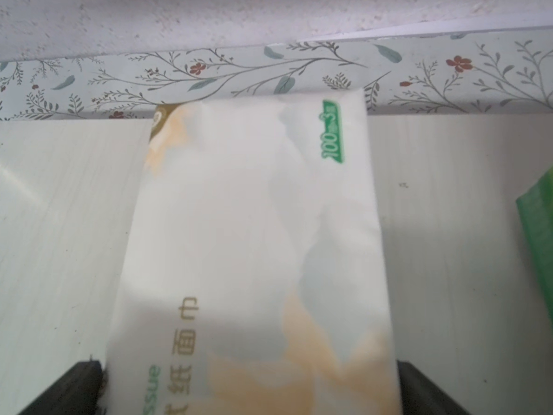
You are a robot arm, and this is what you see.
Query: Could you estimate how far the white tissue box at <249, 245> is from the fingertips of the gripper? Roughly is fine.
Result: 4 cm
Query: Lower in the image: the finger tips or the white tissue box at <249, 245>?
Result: the finger tips
